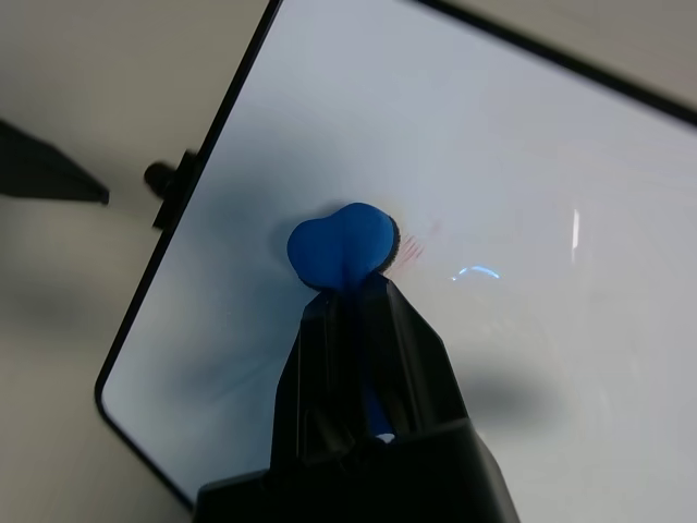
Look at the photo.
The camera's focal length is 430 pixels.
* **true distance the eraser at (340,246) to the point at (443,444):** 7.8 cm
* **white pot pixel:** white pot not visible
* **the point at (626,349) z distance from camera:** 14.8 cm
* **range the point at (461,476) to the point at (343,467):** 1.8 cm
